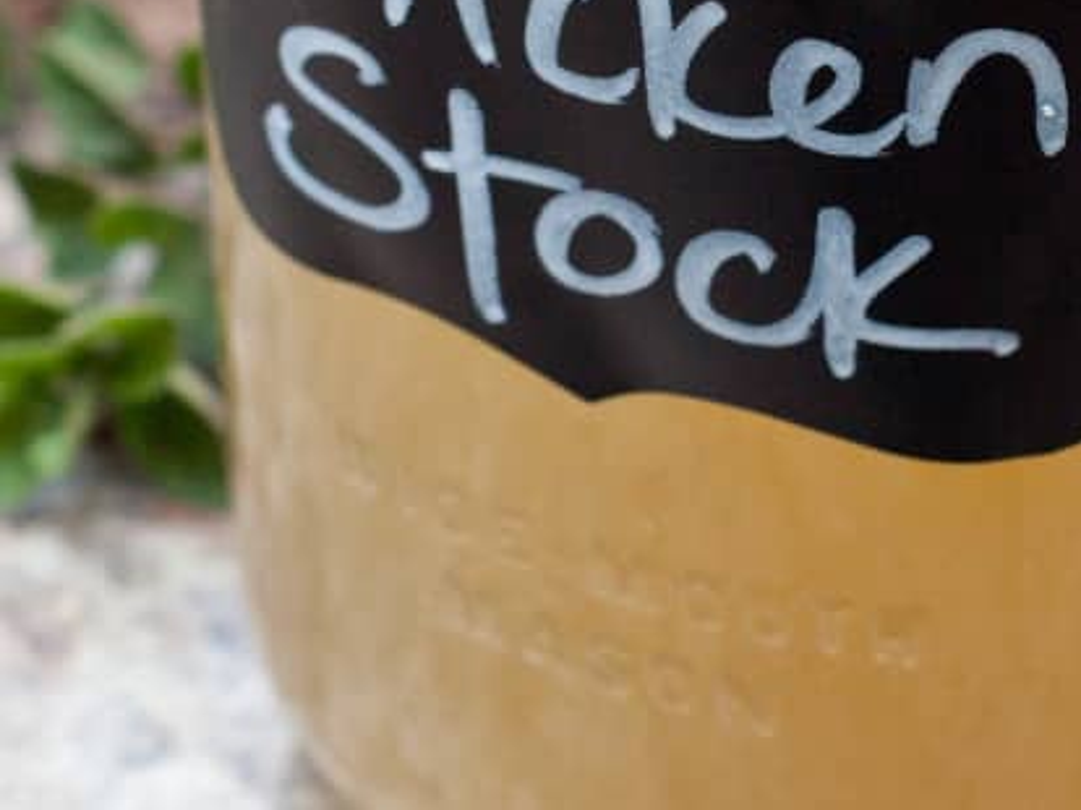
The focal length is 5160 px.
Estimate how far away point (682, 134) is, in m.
0.32
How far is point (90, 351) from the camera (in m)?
0.40
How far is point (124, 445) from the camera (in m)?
0.41
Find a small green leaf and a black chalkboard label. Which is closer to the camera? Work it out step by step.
Small green leaf: at (173, 270), depth: about 40.7 cm
Black chalkboard label: at (695, 105), depth: about 31.4 cm
Depths: 31.4 < 40.7
Closer: black chalkboard label
